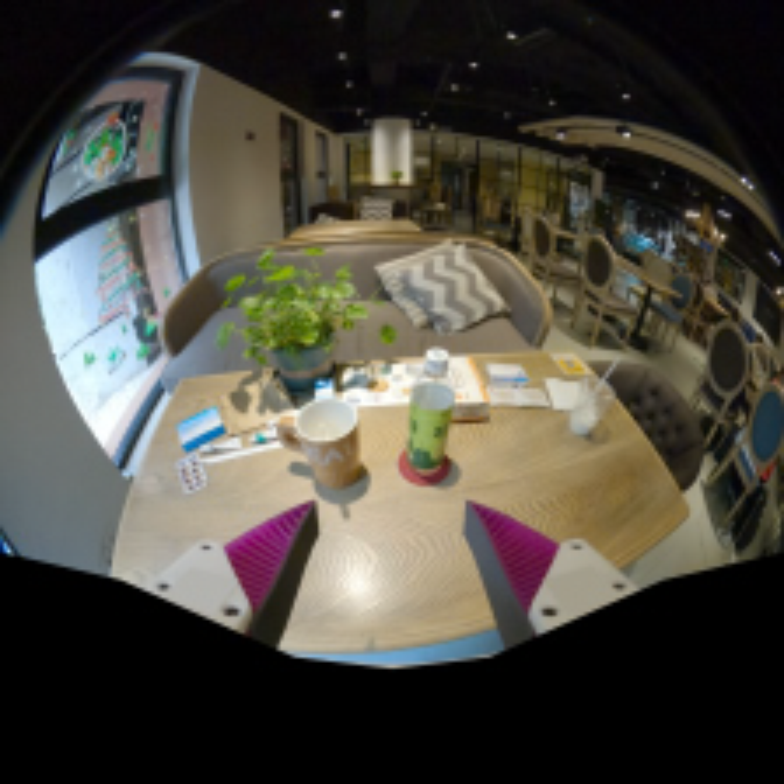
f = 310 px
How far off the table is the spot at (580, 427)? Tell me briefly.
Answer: Its height is 21 mm.
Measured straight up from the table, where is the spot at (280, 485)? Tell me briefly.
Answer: Its height is 0 mm.
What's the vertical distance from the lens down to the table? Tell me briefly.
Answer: The camera is at 423 mm.
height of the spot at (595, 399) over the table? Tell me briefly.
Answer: Its height is 98 mm.
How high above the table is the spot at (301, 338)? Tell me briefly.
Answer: It's 156 mm up.
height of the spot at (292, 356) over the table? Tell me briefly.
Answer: It's 107 mm up.
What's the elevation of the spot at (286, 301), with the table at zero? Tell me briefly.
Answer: Its height is 217 mm.
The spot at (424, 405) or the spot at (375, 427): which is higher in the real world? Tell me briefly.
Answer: It's the spot at (424, 405).
